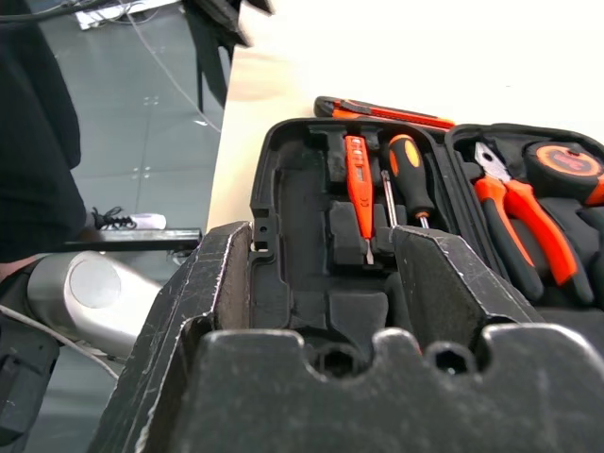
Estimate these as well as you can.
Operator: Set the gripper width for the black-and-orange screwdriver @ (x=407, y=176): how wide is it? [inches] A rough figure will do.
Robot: Roughly 1 in
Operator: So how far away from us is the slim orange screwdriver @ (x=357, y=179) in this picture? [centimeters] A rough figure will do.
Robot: Roughly 28 cm
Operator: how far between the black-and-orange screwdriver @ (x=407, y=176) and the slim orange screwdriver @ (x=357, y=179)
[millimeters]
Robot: Roughly 39 mm
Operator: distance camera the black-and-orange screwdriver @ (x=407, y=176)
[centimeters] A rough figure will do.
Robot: Roughly 28 cm
